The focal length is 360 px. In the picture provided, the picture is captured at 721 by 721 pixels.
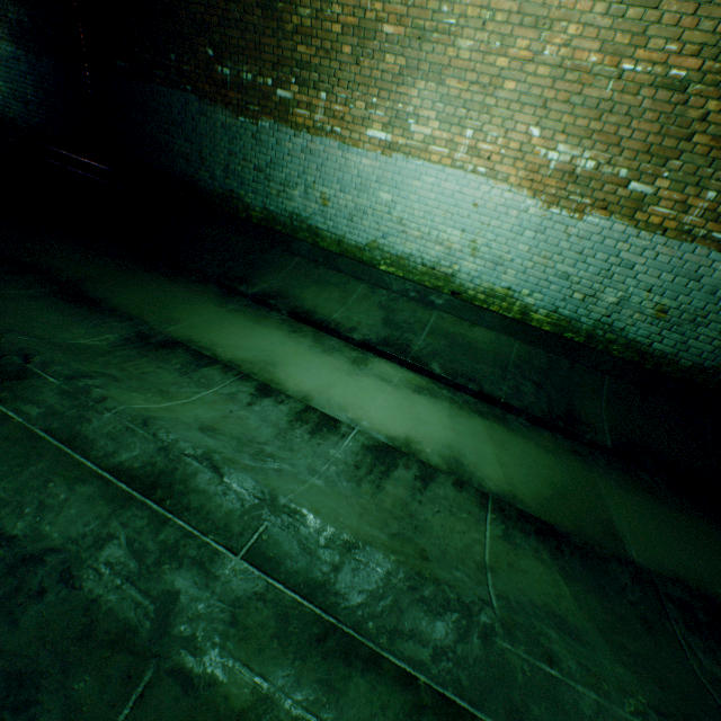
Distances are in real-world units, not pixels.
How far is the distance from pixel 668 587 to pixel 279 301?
500 cm

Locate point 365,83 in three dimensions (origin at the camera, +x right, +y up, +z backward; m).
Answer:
(0.07, 3.76, -4.90)

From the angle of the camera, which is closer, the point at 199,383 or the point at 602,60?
the point at 199,383

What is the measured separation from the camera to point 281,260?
241 inches

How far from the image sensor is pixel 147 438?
2.19 m

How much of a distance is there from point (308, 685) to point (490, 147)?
5.50 meters

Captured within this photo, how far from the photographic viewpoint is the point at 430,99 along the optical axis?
4680mm

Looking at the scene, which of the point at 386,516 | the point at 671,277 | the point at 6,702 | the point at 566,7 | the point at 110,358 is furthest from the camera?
the point at 671,277

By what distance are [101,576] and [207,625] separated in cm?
51

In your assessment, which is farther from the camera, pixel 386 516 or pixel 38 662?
pixel 386 516

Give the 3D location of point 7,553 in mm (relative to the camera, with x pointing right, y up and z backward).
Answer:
(-1509, -825, -1540)

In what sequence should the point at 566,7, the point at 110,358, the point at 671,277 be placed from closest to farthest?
1. the point at 110,358
2. the point at 566,7
3. the point at 671,277

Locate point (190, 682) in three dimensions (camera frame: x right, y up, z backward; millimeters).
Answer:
(-625, -1186, -1329)

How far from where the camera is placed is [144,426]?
7.42 feet

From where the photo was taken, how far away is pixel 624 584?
2555 millimetres

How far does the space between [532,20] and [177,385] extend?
16.9 ft

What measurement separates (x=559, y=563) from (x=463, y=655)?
1.34 metres

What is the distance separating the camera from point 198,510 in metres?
1.88

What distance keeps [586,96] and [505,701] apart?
213 inches

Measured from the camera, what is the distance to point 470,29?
4.09m

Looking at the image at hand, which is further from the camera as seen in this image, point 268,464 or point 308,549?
point 268,464

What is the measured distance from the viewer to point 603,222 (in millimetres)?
4523

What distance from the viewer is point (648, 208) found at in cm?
430
